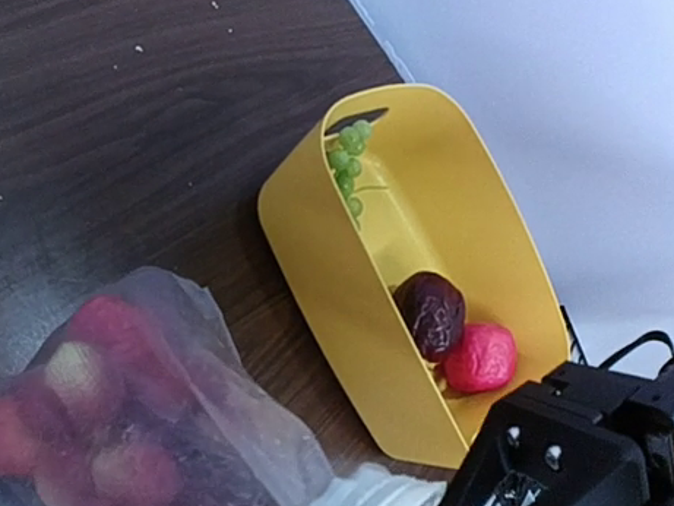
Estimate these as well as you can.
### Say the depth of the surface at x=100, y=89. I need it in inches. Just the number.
13.8

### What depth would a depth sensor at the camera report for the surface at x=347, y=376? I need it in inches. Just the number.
15.1

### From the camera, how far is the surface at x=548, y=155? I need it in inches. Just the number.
23.2

